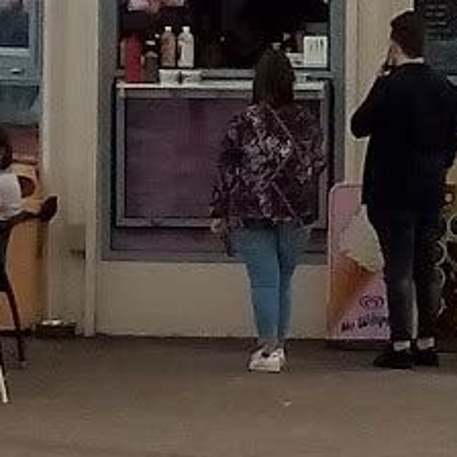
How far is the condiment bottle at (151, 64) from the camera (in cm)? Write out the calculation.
Endpoints: (151, 39), (150, 83)
True span ≈ 26.7 cm
Apparent span = √((151 − 150)² + (83 − 39)²) = 44 px
Focal length ≈ 2820 px
Distance from the camera = focal length × true span ÷ apparent span = 2820 × 26.7 ÷ 44 = 1711.2 cm
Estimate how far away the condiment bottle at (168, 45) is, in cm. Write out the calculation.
Endpoints: (168, 25), (168, 70)
True span ≈ 26.9 cm
Apparent span = 70 − 25 = 45 px
Distance from the camera = focal length × true span ÷ apparent span = 2820 × 26.9 ÷ 45 = 1685.7 cm
